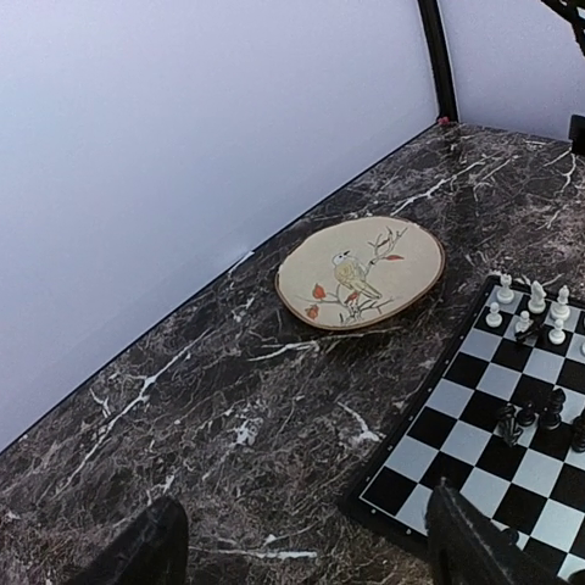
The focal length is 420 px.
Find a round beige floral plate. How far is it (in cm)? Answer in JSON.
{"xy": [363, 268], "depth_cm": 49.9}
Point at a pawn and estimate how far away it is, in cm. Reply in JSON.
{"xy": [494, 319], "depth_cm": 36.9}
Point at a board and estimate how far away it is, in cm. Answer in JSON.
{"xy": [574, 514], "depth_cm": 22.0}
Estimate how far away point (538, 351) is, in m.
0.330
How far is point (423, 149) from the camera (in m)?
0.723
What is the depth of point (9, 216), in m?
0.412
